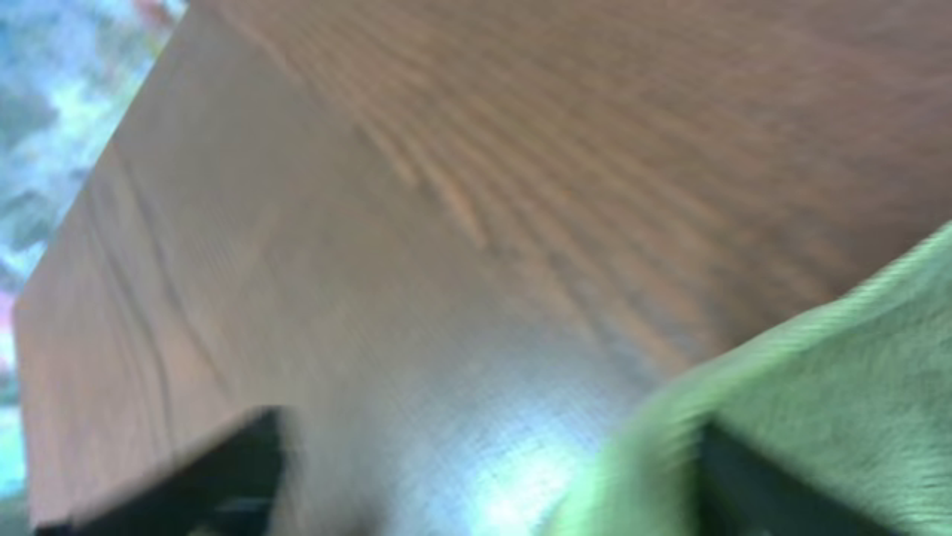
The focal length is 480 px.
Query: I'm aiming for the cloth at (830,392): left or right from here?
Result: Right
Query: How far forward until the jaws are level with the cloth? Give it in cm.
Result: 3.8 cm
